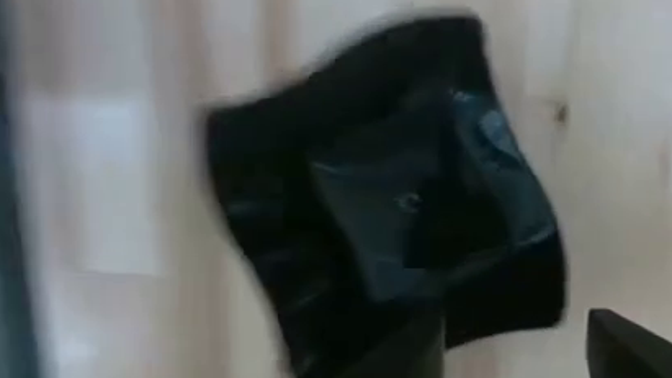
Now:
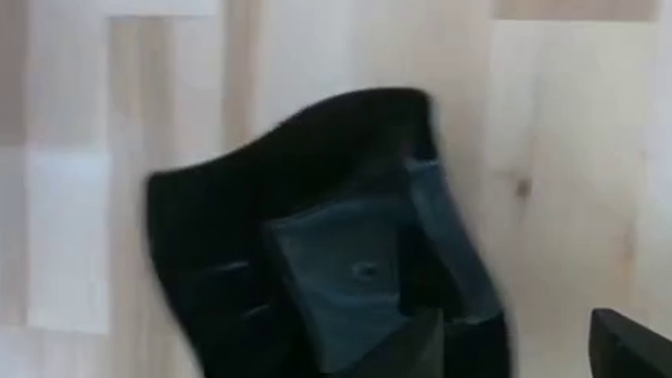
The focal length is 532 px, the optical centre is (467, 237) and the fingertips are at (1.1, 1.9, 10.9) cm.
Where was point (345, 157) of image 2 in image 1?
[391, 91]
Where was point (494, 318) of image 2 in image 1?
[548, 236]
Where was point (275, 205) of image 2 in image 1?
[321, 143]
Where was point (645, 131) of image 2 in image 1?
out of view
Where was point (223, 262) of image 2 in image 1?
[275, 199]
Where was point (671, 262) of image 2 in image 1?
out of view
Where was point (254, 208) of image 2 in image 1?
[301, 145]
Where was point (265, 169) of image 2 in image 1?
[313, 104]
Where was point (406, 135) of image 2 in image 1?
[453, 64]
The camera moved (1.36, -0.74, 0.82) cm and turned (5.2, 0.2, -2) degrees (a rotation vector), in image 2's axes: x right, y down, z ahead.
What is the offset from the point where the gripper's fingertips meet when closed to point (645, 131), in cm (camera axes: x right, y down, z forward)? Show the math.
Match in image 1: out of view, so can't triangulate
Depth ≈ 15.5 cm
Right of the camera = (x − centre x) × depth / focal length = (645 − 467) × 15.5 / 532 = 5.2 cm
Down from the camera = (y − centre y) × depth / focal length = (131 − 237) × 15.5 / 532 = -3.1 cm
Offset = (right, down, depth) − fingertips = (5.2, -3.1, 15.5) − (1.1, 1.9, 10.9) = (4.1, -5.0, 4.6) cm
Between the fingers? no
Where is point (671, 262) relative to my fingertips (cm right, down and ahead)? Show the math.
Match in image 1: out of view, so can't triangulate
Depth ≈ 15.6 cm
Right of the camera = (x − centre x) × depth / focal length = (671 − 467) × 15.6 / 532 = 6.0 cm
Down from the camera = (y − centre y) × depth / focal length = (262 − 237) × 15.6 / 532 = 0.7 cm
Offset = (right, down, depth) − fingertips = (6.0, 0.7, 15.6) − (1.1, 1.9, 10.9) = (4.9, -1.2, 4.7) cm
Between the fingers? no
